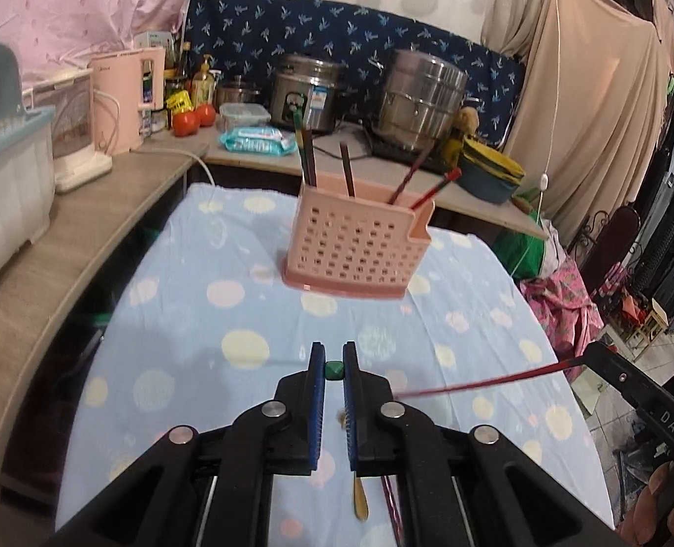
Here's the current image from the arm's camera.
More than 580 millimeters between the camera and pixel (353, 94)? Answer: Yep
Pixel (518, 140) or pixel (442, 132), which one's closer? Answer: Looks like pixel (442, 132).
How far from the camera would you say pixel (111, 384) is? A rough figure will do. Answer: The camera is 230 millimeters from pixel (111, 384).
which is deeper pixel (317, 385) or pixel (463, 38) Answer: Pixel (463, 38) is farther.
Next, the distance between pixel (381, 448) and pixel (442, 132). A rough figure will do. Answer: 991 millimeters or so.
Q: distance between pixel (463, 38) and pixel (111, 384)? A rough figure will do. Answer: Just about 1459 millimeters.
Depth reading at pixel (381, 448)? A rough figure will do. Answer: Estimated at 67 millimeters.
